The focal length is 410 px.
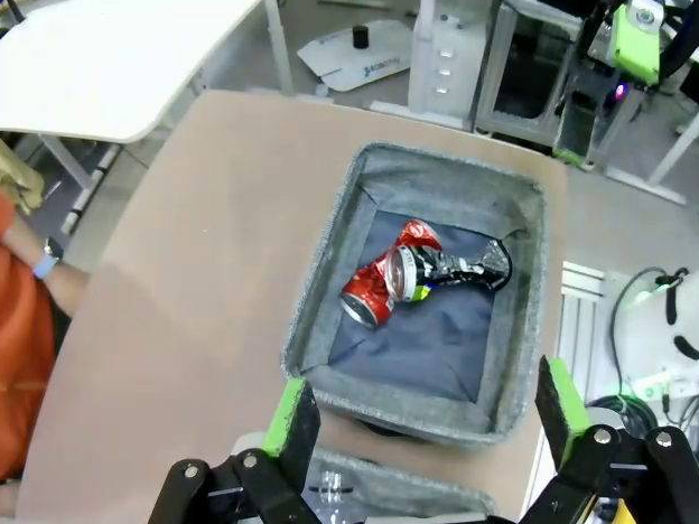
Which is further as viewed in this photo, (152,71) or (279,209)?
(152,71)

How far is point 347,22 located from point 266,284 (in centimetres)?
174.4

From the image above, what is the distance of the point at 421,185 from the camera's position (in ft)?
1.550

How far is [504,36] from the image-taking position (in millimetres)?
1044

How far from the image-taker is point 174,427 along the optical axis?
41.6 cm

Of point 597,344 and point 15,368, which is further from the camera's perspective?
point 597,344

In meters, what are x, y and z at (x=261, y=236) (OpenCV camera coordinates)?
(-0.111, -0.032, 0.505)

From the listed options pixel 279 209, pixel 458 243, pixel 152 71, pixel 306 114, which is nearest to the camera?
pixel 458 243

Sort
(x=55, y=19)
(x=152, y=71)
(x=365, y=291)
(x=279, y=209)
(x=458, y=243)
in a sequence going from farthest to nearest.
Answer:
1. (x=55, y=19)
2. (x=152, y=71)
3. (x=279, y=209)
4. (x=458, y=243)
5. (x=365, y=291)

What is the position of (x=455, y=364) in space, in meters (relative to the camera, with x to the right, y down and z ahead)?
(0.108, 0.104, 0.396)

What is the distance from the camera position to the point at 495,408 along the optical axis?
0.365 metres

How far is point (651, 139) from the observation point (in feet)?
4.414

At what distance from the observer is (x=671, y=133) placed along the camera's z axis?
1356mm

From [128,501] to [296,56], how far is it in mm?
1771

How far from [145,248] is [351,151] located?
32.1cm

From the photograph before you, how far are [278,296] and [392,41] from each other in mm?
1515

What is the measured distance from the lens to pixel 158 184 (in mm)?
573

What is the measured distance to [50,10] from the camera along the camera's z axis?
1.164 metres

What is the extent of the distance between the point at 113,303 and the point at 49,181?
1412 millimetres

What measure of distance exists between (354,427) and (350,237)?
8.26 inches

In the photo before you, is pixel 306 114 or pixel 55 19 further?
pixel 55 19

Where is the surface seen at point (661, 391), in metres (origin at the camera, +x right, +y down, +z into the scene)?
(0.458, 0.187, 0.448)

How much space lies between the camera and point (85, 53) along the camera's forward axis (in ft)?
2.825
